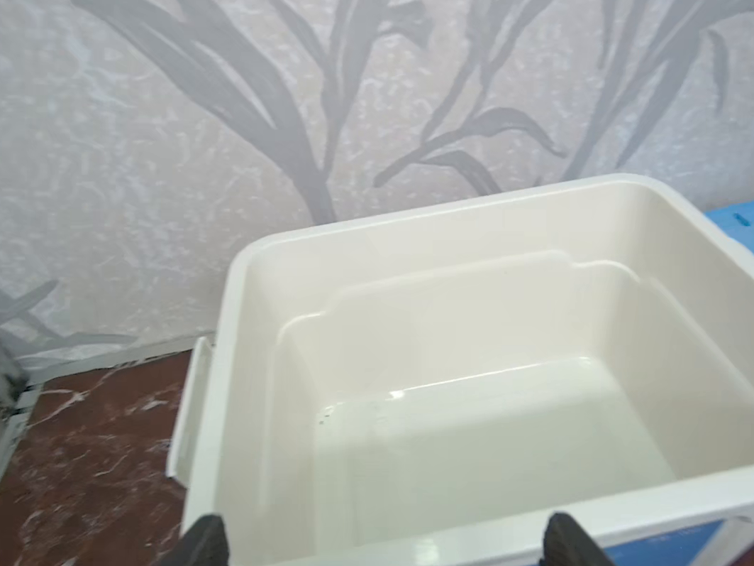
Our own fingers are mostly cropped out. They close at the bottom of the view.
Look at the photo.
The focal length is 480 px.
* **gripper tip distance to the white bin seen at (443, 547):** 0.110 meters
